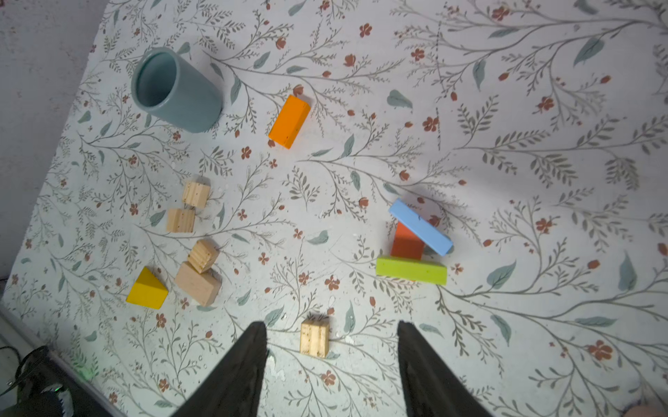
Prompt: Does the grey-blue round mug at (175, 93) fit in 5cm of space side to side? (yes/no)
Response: no

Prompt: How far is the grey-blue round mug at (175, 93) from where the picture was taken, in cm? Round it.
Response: About 27cm from the camera.

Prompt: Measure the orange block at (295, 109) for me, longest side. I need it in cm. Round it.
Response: 6cm end to end.

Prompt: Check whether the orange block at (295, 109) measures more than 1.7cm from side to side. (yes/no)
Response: yes

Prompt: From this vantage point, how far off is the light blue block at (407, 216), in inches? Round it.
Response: Close to 8in.

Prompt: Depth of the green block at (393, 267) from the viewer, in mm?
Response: The camera is 212mm from the green block at (393, 267).

